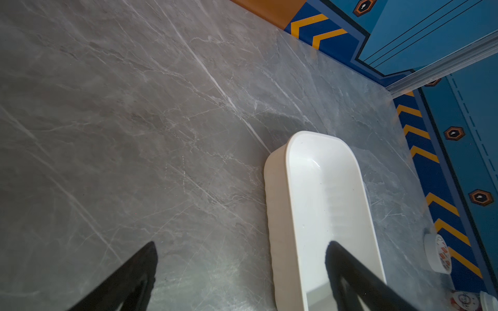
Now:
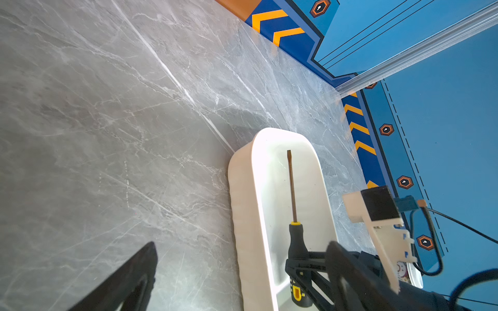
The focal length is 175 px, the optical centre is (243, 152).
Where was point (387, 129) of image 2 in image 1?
[455, 133]
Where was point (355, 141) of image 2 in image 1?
[411, 147]
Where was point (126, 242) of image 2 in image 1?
[182, 218]
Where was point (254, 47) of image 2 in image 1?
[292, 53]
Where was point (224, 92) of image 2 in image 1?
[262, 98]
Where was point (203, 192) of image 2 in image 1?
[241, 186]
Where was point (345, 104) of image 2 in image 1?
[397, 105]
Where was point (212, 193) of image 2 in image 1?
[249, 188]
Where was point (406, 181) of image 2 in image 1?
[483, 196]
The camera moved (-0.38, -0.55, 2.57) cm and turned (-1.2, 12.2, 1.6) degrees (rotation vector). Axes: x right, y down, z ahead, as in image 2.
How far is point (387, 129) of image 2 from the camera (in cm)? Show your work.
Match in image 1: (455, 133)
Lens distortion: small
Corrected for the turn = (455, 133) rotated by (1.2, -12.2, -1.6) degrees = (381, 129)
Parallax in x = 381 − 387 = -6 px, too small to triangulate
Depth ≈ 69.5 cm
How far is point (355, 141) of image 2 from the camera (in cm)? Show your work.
Match in image 1: (411, 147)
Lens distortion: small
Corrected for the turn = (411, 147) rotated by (1.2, -12.2, -1.6) degrees = (351, 141)
Parallax in x = 351 − 355 = -4 px, too small to triangulate
Depth ≈ 77.3 cm
